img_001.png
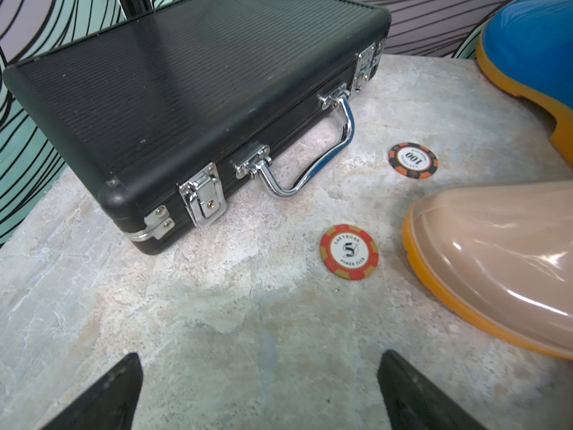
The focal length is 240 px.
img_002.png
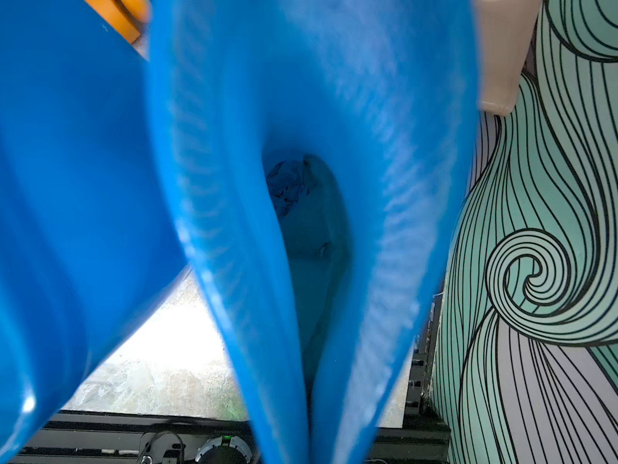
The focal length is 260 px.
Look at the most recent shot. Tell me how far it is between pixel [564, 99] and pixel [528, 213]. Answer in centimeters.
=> 12.4
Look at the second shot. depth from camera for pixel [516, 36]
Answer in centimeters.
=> 35.0
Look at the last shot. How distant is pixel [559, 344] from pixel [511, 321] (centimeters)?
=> 5.3
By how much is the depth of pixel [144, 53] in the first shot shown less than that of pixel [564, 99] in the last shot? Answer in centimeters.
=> 9.5
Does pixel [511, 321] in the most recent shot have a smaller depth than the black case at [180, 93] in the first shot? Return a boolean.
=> False
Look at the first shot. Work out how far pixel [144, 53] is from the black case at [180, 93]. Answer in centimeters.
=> 7.6
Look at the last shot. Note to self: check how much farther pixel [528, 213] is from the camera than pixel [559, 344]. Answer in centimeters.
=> 5.0
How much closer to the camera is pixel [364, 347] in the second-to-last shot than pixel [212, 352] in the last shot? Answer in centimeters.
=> 18.8
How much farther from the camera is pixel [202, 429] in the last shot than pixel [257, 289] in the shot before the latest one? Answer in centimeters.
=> 16.0
